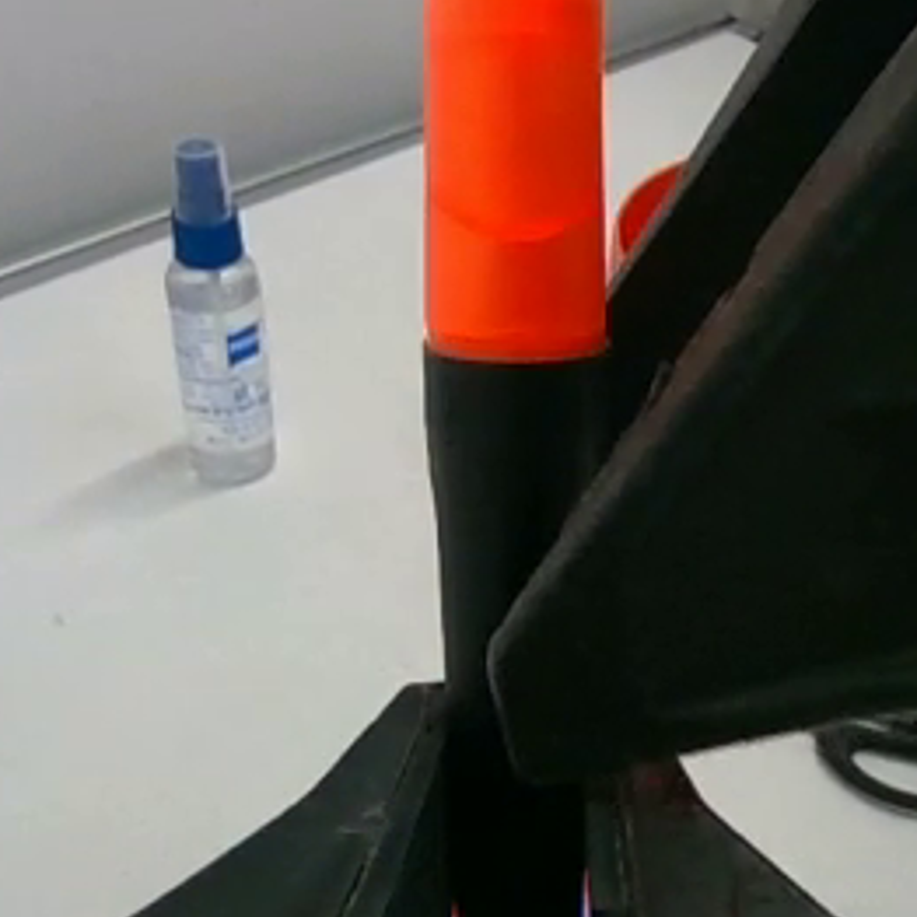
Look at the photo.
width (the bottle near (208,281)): 2.9 cm.
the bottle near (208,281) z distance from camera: 45.1 cm.
